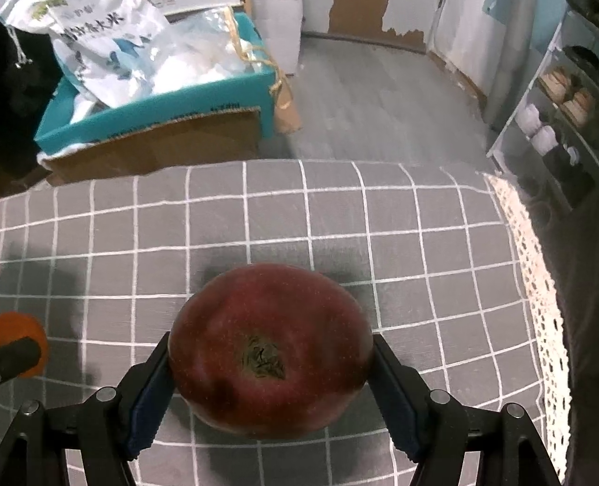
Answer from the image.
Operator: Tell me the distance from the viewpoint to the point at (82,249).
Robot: I'd estimate 17.2 cm.
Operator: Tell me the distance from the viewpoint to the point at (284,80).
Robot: I'd estimate 34.4 cm.
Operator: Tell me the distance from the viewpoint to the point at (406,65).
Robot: I'd estimate 114.4 cm.
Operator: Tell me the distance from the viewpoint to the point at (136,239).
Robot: I'd estimate 17.8 cm.
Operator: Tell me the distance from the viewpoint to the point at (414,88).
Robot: I'd estimate 102.6 cm.
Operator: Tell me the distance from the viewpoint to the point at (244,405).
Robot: I'd estimate 6.9 cm.
